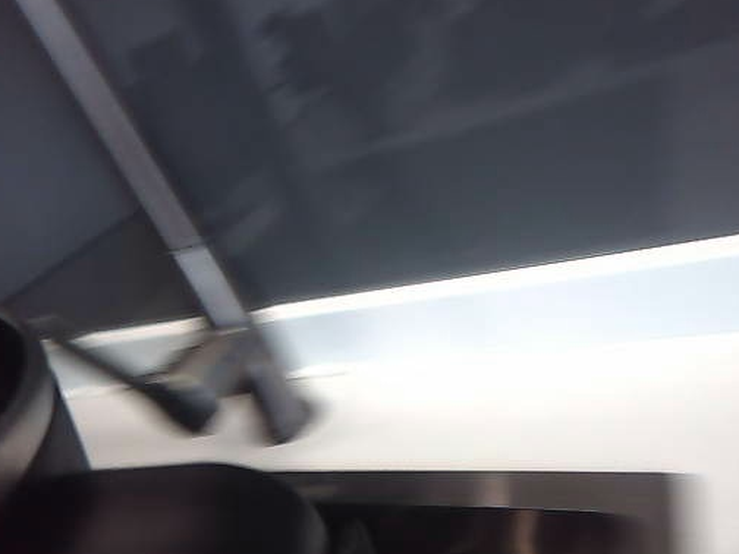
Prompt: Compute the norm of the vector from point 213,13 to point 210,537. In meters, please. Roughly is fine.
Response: 0.39 meters.

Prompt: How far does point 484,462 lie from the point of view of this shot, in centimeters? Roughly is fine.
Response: 35 centimeters.

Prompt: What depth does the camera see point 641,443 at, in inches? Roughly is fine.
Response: 13 inches.

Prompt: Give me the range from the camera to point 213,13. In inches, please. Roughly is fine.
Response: 16 inches.

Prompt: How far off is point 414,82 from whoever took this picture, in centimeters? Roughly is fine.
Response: 38 centimeters.

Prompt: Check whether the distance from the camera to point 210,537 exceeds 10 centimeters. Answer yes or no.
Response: No.

